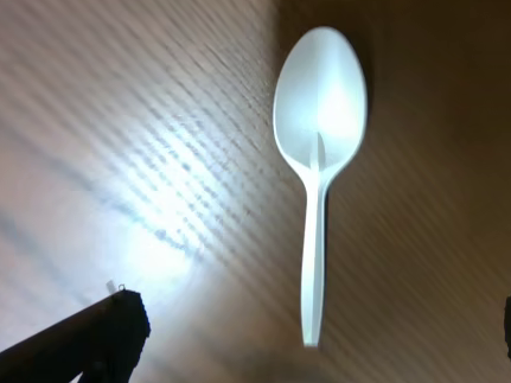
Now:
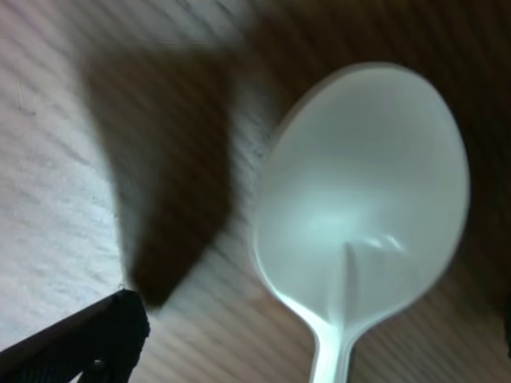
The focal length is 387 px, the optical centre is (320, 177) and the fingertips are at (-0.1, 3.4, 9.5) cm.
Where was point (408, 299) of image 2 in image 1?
[348, 156]
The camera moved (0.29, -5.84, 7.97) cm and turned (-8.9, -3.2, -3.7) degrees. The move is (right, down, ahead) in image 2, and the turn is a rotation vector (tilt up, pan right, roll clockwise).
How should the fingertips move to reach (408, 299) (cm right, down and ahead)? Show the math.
In image 1: (348, 156)
Lens distortion: small
Without the rotation = (348, 156) rotated by (8.9, 3.2, 3.7) degrees = (374, 97)
Shift in y = 97 − 299 = -202 px
Pixels from centre = 97 − 177 = -80 px
Depth = (focal length × move down − pixels from centre × move ahead) / shift = (387 × (-5.84) − (-80) × 7.97) / (-202) = (-2260.08 − (-637.6)) / (-202) = -1622.48 / (-202) = 8.0 cm
Right of the camera = (x − centre x) × depth / focal length = (408 − 320) × 8.0 / 387 = 1.8 cm
Down from the camera = (y − centre y) × depth / focal length = (299 − 177) × 8.0 / 387 = 2.5 cm
Offset = (right, down, depth) − fingertips = (1.8, 2.5, 8.0) − (-0.1, 3.4, 9.5) = (1.9, -0.9, -1.5) cm
Is that point where the fingertips would close? maybe
